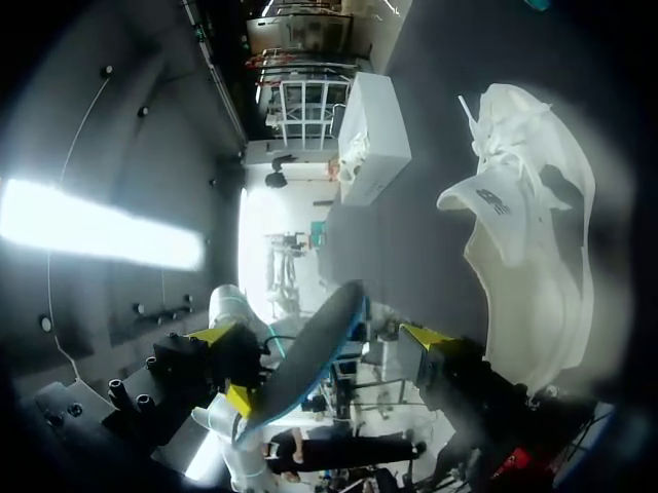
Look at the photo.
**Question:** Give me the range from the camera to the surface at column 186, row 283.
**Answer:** 315.1 centimeters.

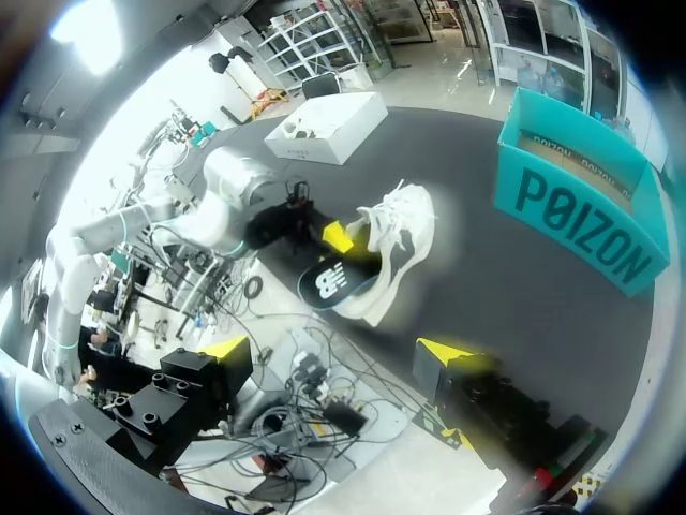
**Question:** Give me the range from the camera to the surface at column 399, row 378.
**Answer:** 32.3 centimeters.

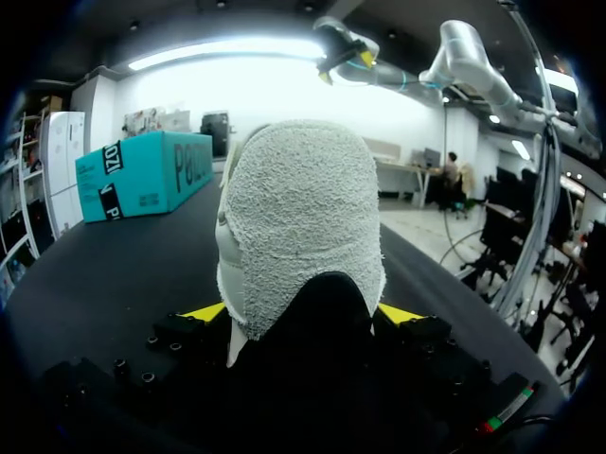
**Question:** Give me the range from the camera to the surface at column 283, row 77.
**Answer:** 240.1 centimeters.

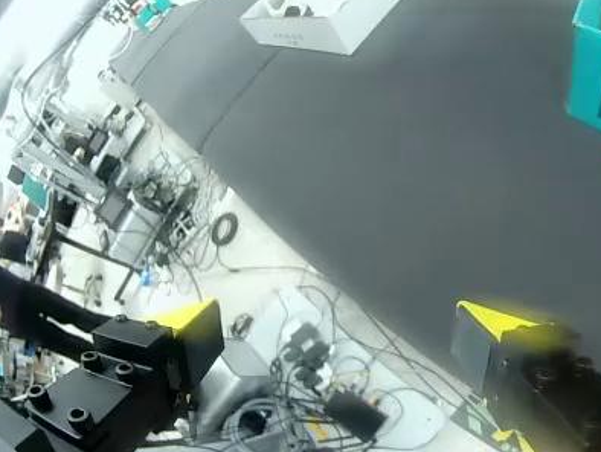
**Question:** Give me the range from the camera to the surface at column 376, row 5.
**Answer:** 54.2 centimeters.

